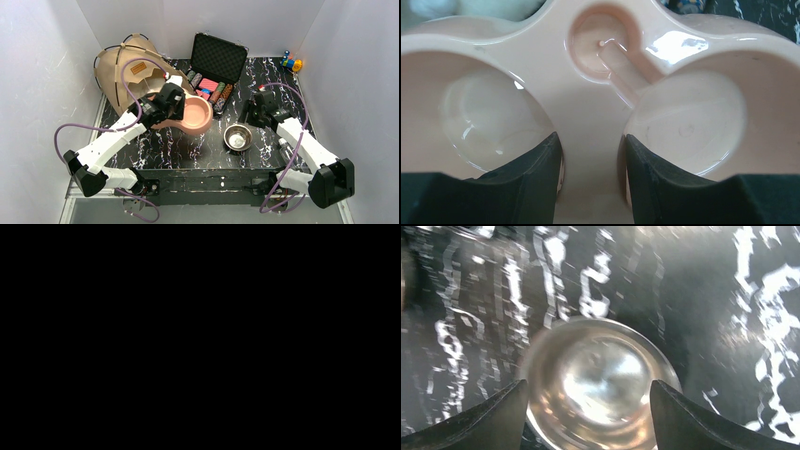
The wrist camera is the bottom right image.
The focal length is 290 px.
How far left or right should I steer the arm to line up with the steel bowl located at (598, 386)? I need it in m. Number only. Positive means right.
0.008

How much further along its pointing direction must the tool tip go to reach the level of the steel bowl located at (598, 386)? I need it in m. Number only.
0.064

